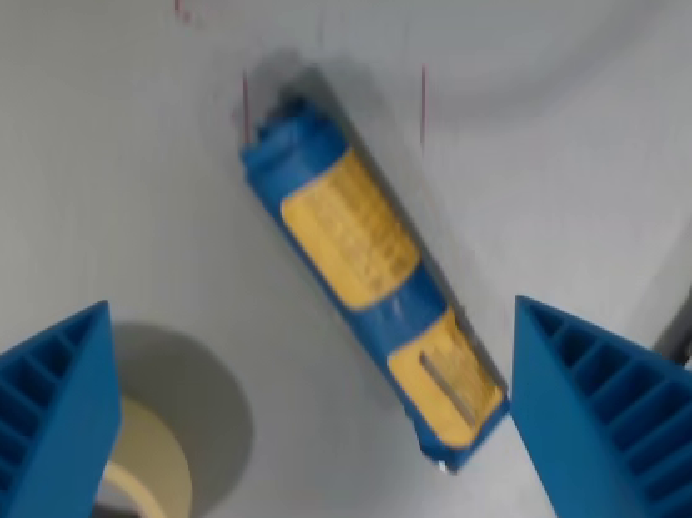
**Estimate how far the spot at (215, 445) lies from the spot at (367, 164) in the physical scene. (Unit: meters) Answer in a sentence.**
In the real scene, the spot at (367, 164) and the spot at (215, 445) are separated by 0.134 m, point to point.

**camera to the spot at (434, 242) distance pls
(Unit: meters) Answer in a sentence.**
The estimated depth of the spot at (434, 242) from the camera is 0.386 m.

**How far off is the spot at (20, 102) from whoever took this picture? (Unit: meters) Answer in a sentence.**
The estimated depth of the spot at (20, 102) from the camera is 0.366 m.

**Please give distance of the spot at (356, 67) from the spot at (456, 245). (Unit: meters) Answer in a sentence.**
As the crow flies, the spot at (356, 67) to the spot at (456, 245) is 0.077 m.

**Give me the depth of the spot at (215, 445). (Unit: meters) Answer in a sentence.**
Seen from the camera, the spot at (215, 445) lies at a depth of 0.413 m.

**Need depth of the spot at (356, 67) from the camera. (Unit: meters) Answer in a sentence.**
Looking through the camera, the spot at (356, 67) is about 0.365 m away.

